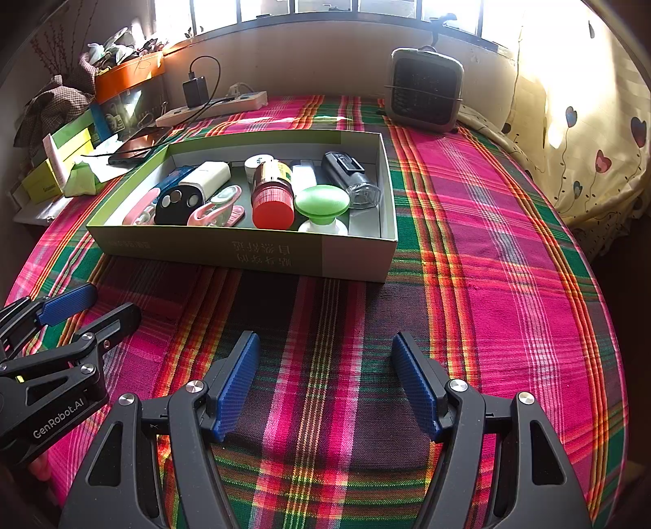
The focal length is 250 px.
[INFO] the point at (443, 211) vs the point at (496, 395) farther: the point at (443, 211)
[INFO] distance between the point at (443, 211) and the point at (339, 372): 6.1 inches
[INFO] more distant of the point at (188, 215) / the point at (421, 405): the point at (188, 215)
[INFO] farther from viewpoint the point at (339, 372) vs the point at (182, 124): the point at (182, 124)
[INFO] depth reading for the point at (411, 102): 11.6 inches
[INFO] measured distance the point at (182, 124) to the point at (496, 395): 24.0 inches
